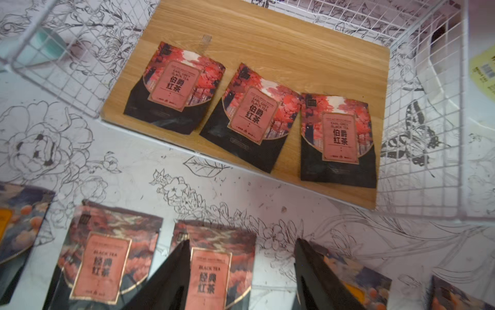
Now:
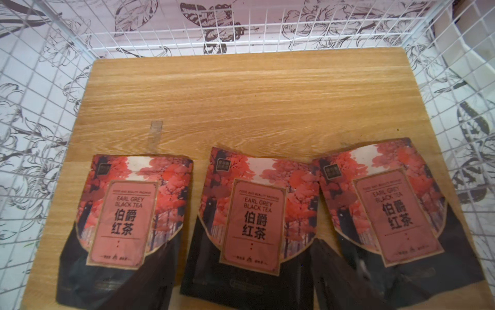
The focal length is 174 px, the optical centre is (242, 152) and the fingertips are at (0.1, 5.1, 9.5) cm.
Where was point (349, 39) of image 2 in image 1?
[357, 32]
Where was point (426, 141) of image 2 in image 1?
[377, 110]
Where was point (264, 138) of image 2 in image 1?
[275, 71]
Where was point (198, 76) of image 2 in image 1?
[244, 16]
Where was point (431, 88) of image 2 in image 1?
[399, 84]
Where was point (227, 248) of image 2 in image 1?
[234, 120]
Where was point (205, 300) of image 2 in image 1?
[213, 143]
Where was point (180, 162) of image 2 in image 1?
[217, 65]
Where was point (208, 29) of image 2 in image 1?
out of view
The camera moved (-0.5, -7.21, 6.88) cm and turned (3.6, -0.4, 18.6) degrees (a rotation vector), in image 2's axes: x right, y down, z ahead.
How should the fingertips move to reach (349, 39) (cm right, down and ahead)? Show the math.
In image 1: (357, 32)
Lens distortion: small, but non-square pixels can throw off triangulation
Estimated depth ≈ 17.9 cm
Right of the camera ≈ 11.0 cm
Down from the camera ≈ -10.7 cm
Offset = (right, down, depth) − fingertips = (11.0, -10.7, 17.9) − (0.1, 5.1, 9.5) = (10.9, -15.8, 8.4) cm
If I closed now, would that point be between the fingertips? no
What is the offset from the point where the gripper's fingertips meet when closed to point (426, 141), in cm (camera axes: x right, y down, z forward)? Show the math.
In image 1: (377, 110)
Lens distortion: small
Without the rotation = (377, 110) rotated by (-3.6, 0.4, -18.6) degrees = (358, 81)
Parallax in x = 358 − 426 = -68 px
Pixels from centre = 358 − 242 = 116 px
Depth = (focal length × move right − pixels from centre × move ahead) ÷ parallax = (174 × (-0.5) − 116 × 6.88) ÷ (-68) = (-87 − 798.08) ÷ (-68) = -885.08 ÷ (-68) = 13.0 cm
Right of the camera = (x − centre x) × depth ÷ focal length = (426 − 242) × 13.0 ÷ 174 = 13.7 cm
Down from the camera = (y − centre y) × depth ÷ focal length = (141 − 152) × 13.0 ÷ 174 = -0.8 cm
Offset = (right, down, depth) − fingertips = (13.7, -0.8, 13.0) − (0.1, 5.1, 9.5) = (13.6, -5.9, 3.5) cm
If I closed now, would that point be between the fingertips? no
